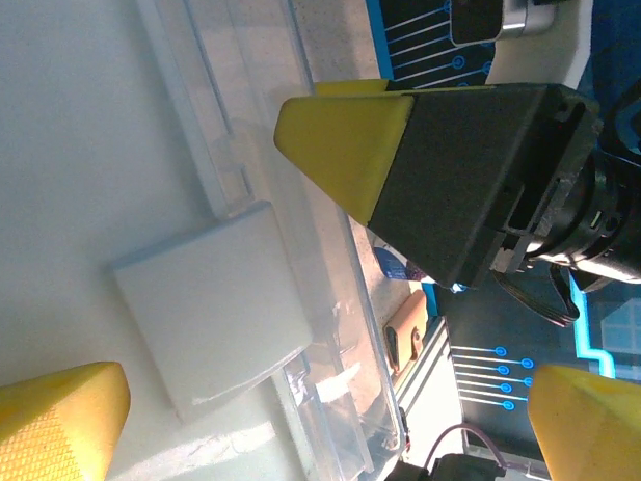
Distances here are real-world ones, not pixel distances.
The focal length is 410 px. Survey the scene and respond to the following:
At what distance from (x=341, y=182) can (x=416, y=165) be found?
0.021 m

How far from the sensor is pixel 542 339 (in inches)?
24.95

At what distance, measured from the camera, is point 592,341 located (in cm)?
59.7

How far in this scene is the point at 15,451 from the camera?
0.205 feet

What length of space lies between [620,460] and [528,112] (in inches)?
2.84

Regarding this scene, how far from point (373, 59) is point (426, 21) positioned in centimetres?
10.3

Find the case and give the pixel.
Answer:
[248, 176]

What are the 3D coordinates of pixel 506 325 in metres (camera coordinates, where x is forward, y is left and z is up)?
(0.657, -0.303, -0.139)

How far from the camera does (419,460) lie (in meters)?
0.607

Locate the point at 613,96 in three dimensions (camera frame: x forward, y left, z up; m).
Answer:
(0.482, -0.354, 0.175)

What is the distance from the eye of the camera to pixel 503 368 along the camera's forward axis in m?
0.685

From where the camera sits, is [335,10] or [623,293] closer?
[335,10]

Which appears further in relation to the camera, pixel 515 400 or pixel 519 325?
pixel 515 400

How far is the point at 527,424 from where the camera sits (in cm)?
70.4

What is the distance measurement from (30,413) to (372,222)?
0.274 feet

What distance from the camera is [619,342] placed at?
579 mm

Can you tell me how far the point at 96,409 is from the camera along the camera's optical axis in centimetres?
8.3

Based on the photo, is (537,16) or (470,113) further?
(537,16)
